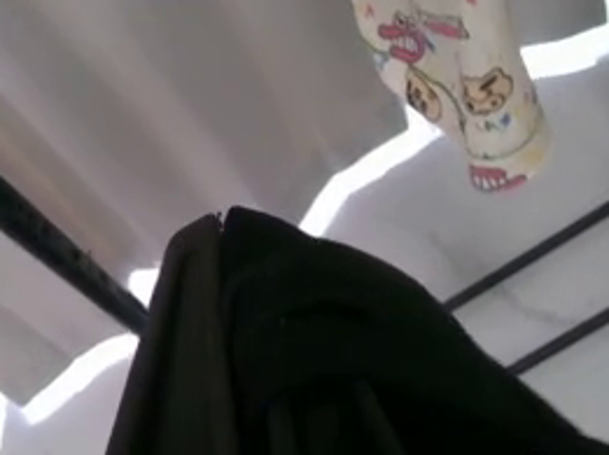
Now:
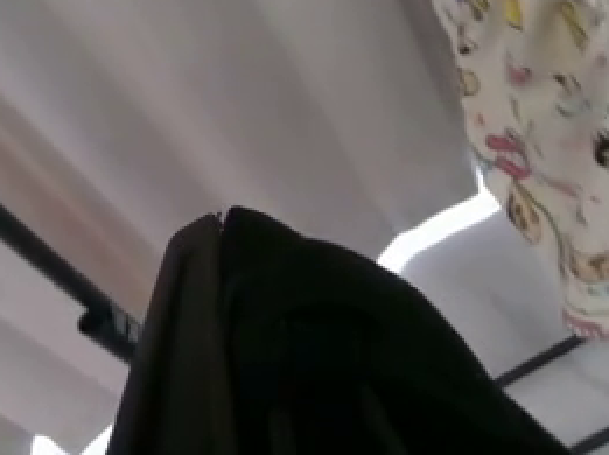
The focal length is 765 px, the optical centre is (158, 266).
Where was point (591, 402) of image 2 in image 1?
[523, 328]
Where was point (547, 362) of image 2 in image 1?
[481, 292]
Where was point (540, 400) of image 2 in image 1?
[472, 329]
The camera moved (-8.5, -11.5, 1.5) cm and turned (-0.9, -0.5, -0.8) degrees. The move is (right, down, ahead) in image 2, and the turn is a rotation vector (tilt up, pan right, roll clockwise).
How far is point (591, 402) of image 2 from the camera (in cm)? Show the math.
Match in image 1: (523, 328)
Lens distortion: small
With the camera's turn undone = (523, 328) rotated by (0.9, 0.5, 0.8) degrees = (530, 321)
Disparity in y = 321 - 402 = -81 px
Pixels from centre = 321 - 266 = 55 px
Depth = (focal length * move down - pixels from centre * move ahead) / disparity = (765 * (-11.5) - 55 * 1.5) / (-81) = (-8797.5 - 82.5) / (-81) = -8880 / (-81) = 109.6 cm
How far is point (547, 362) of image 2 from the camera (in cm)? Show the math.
Match in image 1: (481, 292)
Lens distortion: small
With the camera's turn undone = (481, 292) rotated by (0.9, 0.5, 0.8) degrees = (488, 285)
Disparity in y = 285 - 362 = -77 px
Pixels from centre = 285 - 266 = 19 px
Depth = (focal length * move down - pixels from centre * move ahead) / disparity = (765 * (-11.5) - 19 * 1.5) / (-77) = (-8797.5 - 28.5) / (-77) = -8826 / (-77) = 114.6 cm
